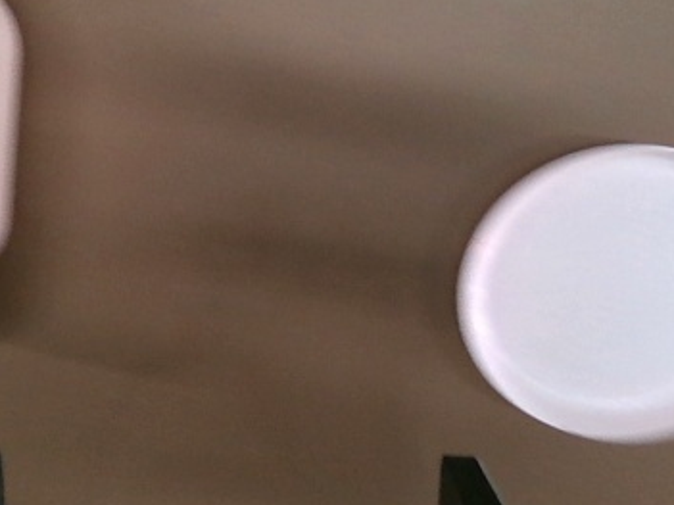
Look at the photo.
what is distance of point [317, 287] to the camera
The depth of point [317, 287] is 47.9 centimetres.
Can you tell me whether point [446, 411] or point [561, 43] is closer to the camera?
Between point [561, 43] and point [446, 411], the nearer to the camera turns out to be point [561, 43].
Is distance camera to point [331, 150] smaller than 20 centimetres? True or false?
False
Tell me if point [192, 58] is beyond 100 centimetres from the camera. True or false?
False
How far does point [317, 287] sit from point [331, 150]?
The vector from point [331, 150] to point [317, 287] has a length of 8.9 centimetres.
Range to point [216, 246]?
The image puts point [216, 246] at a depth of 47.6 centimetres.
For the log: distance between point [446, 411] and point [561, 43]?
A string stretched from point [446, 411] to point [561, 43] would measure 24.2 centimetres.
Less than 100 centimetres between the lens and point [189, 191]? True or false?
True
